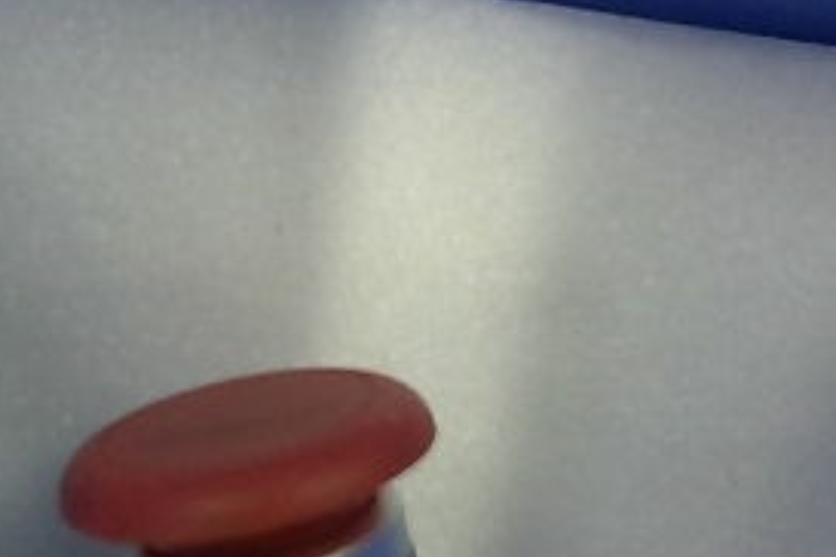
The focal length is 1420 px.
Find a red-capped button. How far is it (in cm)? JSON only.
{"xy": [240, 469], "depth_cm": 13.7}
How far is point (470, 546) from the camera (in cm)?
17.5
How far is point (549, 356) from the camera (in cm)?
17.1
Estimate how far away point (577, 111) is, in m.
0.167
